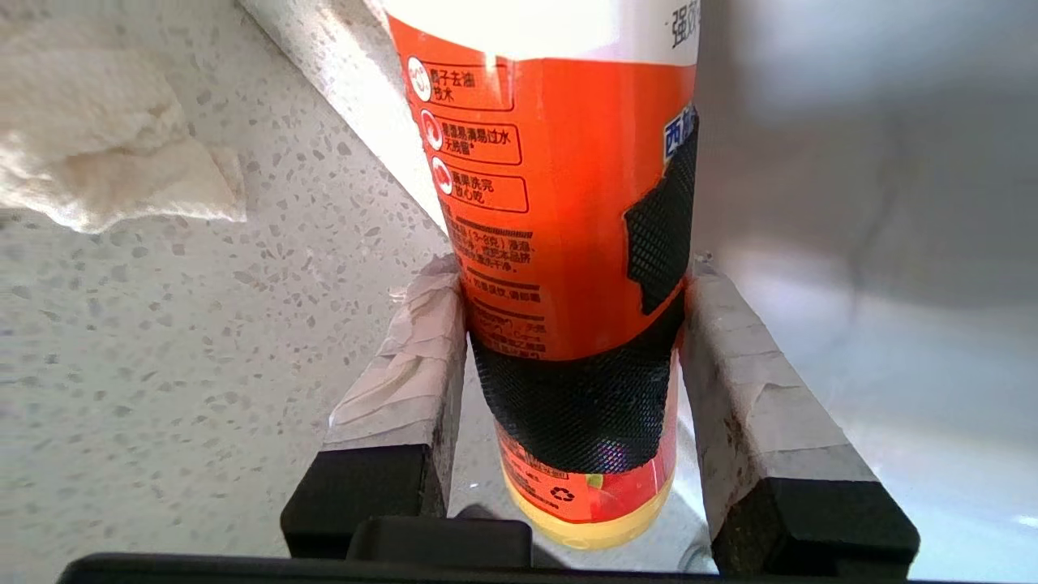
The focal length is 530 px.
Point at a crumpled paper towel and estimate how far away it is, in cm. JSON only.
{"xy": [98, 154], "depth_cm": 14.4}
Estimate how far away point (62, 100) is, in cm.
13.6
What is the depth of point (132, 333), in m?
0.166
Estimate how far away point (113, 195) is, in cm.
15.0
